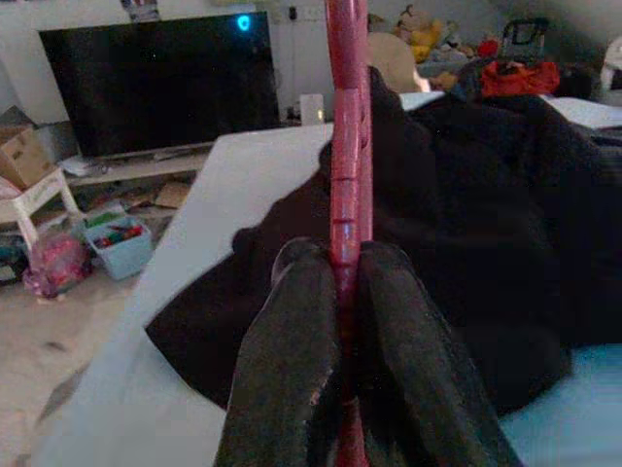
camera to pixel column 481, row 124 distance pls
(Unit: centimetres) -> 29.3
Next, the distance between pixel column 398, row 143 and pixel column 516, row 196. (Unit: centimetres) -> 9.2
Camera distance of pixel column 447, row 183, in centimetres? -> 26.4
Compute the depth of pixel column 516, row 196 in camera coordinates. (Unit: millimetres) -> 239
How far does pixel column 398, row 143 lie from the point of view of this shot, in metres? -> 0.293
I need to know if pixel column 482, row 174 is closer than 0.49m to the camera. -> Yes
